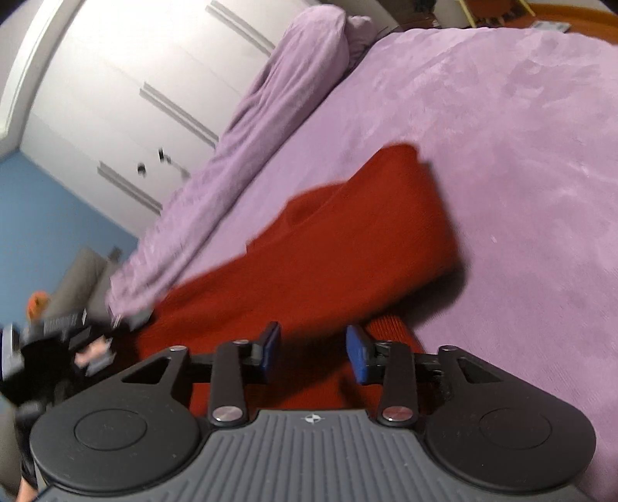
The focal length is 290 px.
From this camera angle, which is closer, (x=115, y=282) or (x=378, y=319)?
(x=378, y=319)

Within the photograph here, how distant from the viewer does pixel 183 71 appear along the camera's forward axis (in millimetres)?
1567

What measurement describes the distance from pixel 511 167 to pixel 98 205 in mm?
2911

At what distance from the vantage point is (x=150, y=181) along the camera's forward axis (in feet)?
6.772

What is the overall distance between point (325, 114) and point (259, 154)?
20.8 centimetres

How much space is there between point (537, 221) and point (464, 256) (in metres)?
0.051

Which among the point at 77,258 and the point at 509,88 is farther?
the point at 77,258

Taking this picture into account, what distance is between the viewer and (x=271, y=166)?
25.02 inches

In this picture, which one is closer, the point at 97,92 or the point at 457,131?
the point at 457,131

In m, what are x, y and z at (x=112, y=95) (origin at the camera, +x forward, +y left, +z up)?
(1.530, 1.549, 1.292)

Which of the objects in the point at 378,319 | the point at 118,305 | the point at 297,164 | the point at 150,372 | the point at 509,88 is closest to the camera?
the point at 150,372

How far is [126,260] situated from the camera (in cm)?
211.8

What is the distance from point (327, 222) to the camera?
0.219m

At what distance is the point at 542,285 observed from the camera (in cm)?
10.7

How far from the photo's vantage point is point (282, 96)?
0.649 meters

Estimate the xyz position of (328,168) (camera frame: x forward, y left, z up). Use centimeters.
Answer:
(38.3, -2.1, 13.0)

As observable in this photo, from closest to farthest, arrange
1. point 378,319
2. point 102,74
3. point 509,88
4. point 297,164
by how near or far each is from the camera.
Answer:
point 378,319 < point 509,88 < point 297,164 < point 102,74

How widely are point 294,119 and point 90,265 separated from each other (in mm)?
1785

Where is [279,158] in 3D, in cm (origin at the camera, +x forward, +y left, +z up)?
(62.3, 7.6, 23.7)

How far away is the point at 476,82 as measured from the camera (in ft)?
0.739

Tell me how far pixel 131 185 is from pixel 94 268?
855 millimetres

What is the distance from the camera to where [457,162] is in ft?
0.659

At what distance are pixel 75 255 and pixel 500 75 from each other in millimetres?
2579
